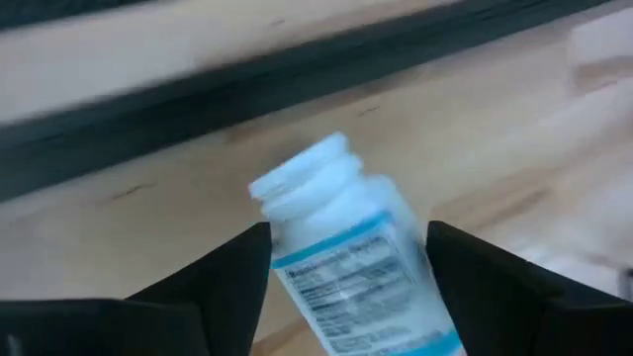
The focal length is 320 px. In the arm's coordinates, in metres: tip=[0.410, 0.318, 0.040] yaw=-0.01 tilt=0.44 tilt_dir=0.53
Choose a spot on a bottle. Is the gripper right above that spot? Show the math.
Bottle: pixel (352, 267)
Going straight down, the gripper lands at: (349, 237)
Gap right in the picture ≈ -0.002 m
Gap up in the picture ≈ -0.008 m
Picture right, in the arm's axes = (cos(yaw), sin(yaw)) = (cos(-0.01), sin(-0.01)) = (1.000, -0.010)
Picture up, in the arm's axes = (-sin(yaw), cos(yaw)) = (0.010, 1.000)
Move = gap right × picture right + gap up × picture up = -0.002 × (1.000, -0.010) + (-0.008) × (0.010, 1.000) = (-0.002, -0.008) m
New position = tip + move = (0.410, 0.318) + (-0.002, -0.008) = (0.408, 0.310) m
Distance to move = √((-0.002)² + (-0.008)²) = 0.008 m
Lined up (within 0.02 m)? 0.008 < 0.02, so yes
